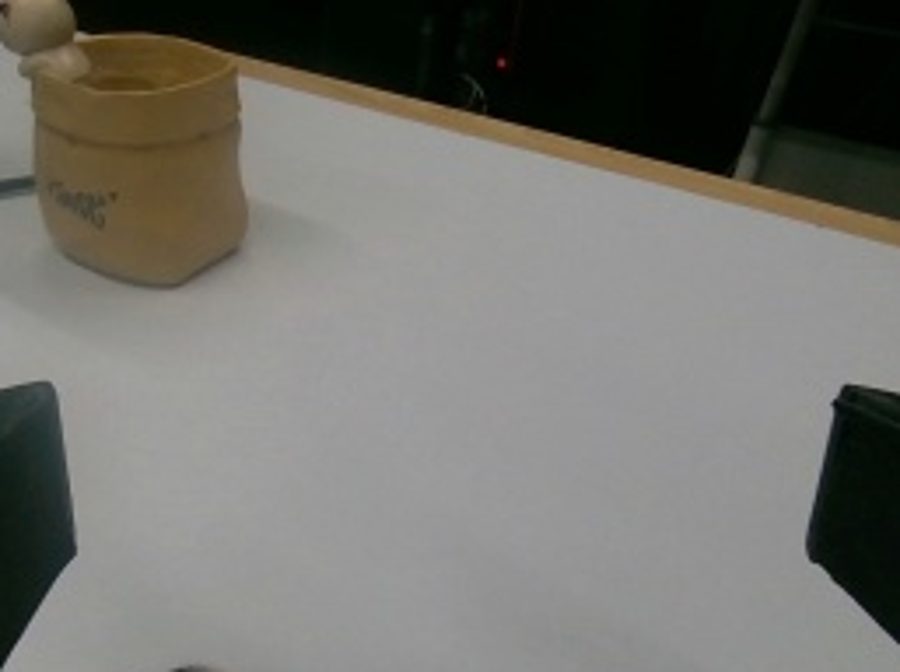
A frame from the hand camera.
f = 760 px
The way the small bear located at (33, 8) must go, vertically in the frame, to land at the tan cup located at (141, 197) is down.
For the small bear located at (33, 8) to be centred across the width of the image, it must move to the right.
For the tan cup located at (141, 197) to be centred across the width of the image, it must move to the right.
